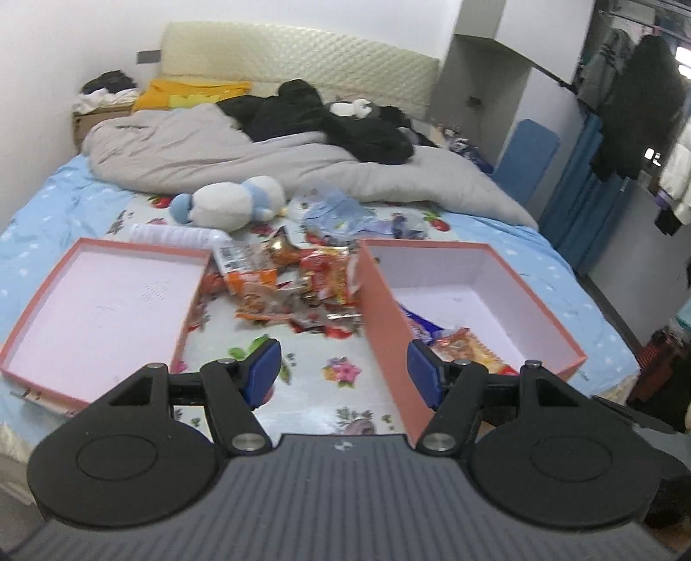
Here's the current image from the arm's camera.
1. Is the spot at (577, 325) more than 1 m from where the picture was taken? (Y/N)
N
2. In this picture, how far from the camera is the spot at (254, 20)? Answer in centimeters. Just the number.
153.2
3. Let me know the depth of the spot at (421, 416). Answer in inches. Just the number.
14.9
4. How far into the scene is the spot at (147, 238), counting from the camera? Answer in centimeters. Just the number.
55.3
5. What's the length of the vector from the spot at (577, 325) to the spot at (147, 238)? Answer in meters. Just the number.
1.047
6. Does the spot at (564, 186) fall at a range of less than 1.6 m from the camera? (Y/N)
N
